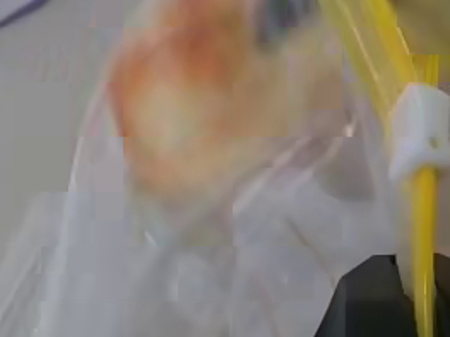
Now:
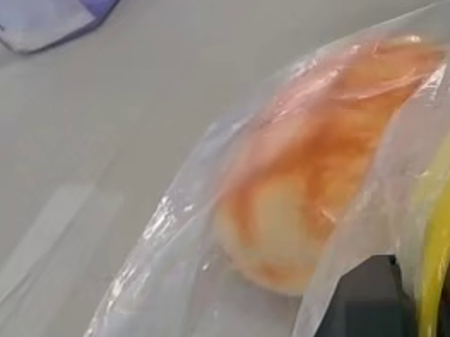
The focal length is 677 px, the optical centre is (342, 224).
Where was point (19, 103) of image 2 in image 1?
out of view
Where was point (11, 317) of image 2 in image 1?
out of view
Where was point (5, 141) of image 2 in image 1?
out of view
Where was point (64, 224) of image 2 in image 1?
[50, 230]
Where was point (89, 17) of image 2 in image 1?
out of view
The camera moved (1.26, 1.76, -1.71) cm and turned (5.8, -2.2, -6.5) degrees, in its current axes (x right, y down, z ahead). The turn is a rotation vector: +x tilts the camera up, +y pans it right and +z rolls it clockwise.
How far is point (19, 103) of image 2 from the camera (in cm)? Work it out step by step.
In image 1: out of view, so can't triangulate
Depth ≈ 42.7 cm
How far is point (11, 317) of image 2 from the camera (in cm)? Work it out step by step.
In image 1: out of view, so can't triangulate
Depth ≈ 27.1 cm
